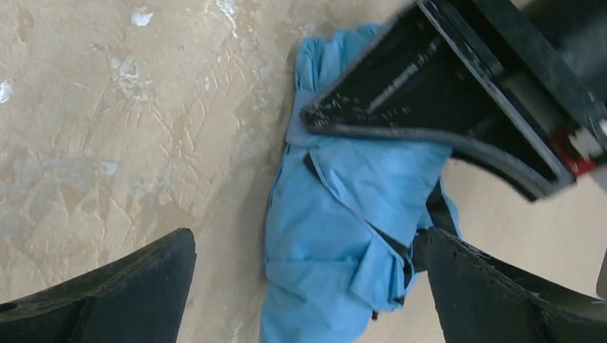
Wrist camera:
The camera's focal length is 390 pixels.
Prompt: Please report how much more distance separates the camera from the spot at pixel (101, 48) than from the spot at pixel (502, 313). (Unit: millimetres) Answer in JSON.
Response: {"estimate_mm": 103}

